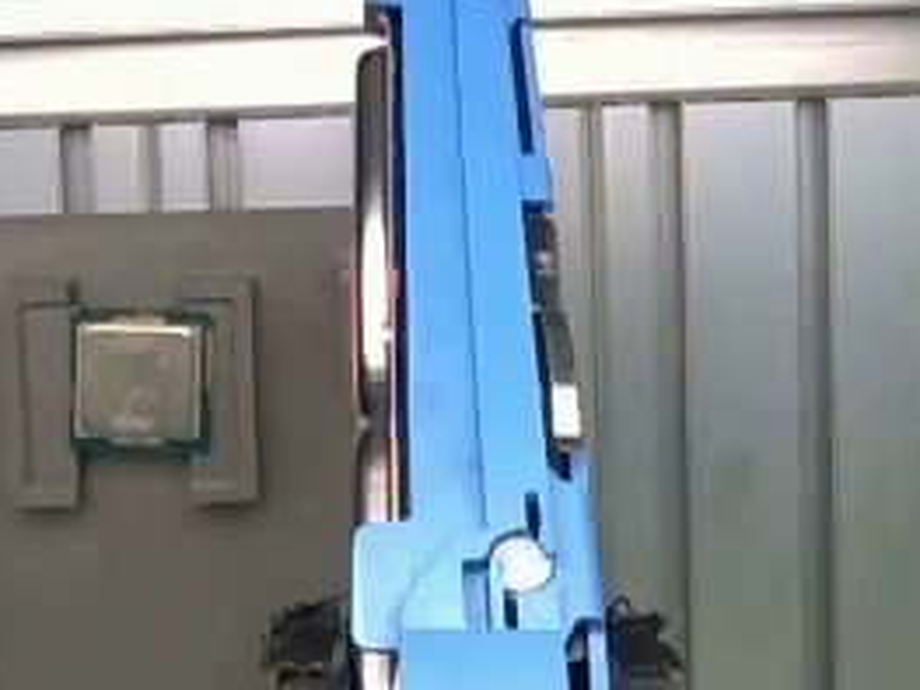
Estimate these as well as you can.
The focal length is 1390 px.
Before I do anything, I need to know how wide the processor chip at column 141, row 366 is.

about 3.5 centimeters

